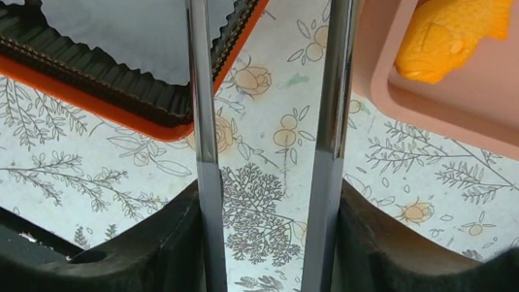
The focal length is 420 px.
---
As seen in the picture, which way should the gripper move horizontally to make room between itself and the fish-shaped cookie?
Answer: left
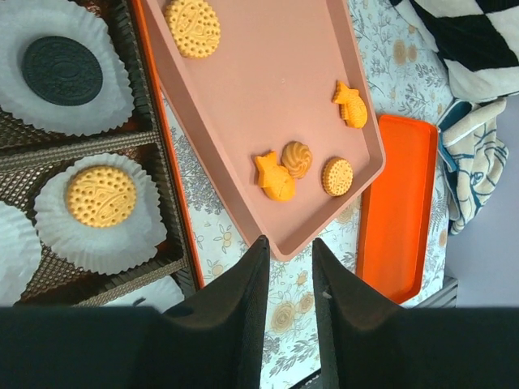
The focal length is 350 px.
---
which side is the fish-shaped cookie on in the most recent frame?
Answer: right
